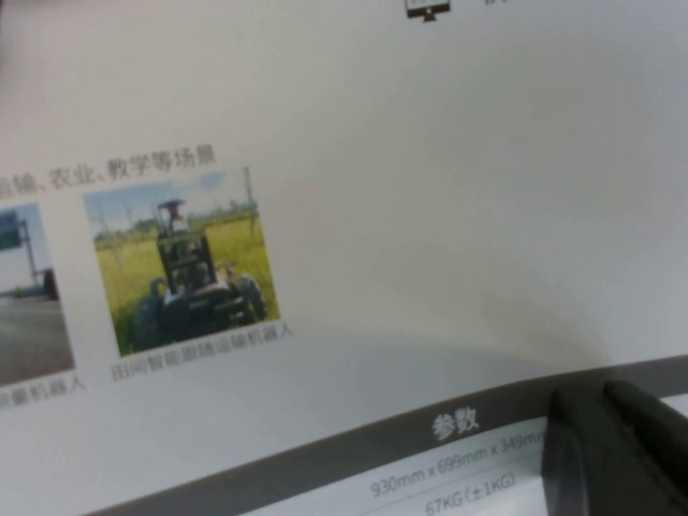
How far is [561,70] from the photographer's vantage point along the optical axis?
13.7cm

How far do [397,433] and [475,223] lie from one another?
4.5 centimetres

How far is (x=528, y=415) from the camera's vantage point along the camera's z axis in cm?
13.1

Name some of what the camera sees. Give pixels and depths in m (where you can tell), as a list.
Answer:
- grey band (323, 462)
- vehicle (183, 263): 0.120 m

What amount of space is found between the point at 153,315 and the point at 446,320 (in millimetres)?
57

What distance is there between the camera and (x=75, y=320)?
0.114 meters

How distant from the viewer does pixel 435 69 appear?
5.13 inches

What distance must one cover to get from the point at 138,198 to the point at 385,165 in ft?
0.154

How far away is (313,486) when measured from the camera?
0.393 feet

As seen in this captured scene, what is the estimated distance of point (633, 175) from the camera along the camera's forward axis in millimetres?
142

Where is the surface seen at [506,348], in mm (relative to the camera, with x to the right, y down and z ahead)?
(34, 17, 134)

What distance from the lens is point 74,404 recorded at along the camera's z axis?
4.49 inches

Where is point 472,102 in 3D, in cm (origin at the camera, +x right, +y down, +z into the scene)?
(2.7, -3.3, 13.2)

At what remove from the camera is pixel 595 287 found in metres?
0.140
